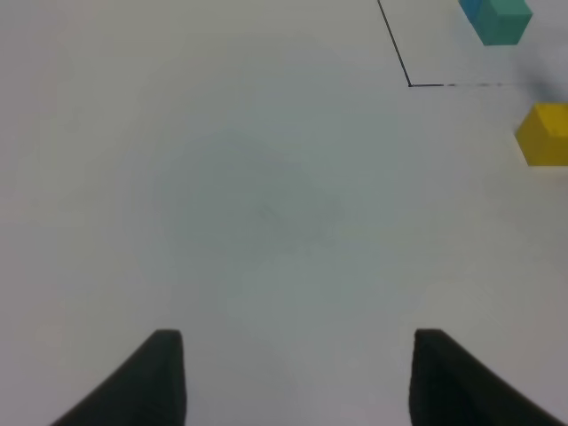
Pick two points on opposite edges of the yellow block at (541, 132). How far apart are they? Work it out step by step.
Real size ≈ 5.6 cm
Edge pixels: (541, 102), (541, 166)
Size in pixels = 166 − 102 = 64 px
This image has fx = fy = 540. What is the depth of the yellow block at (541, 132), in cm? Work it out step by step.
Depth = focal length × real size / size in pixels = 540 × 5.6 / 64 = 47.2 cm
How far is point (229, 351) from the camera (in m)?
0.359
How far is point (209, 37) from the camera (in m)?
0.572
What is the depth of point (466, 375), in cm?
9.7
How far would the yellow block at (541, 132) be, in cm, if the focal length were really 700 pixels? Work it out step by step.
Depth = focal length × real size / size in pixels = 700 × 5.6 / 64 = 61.2 cm
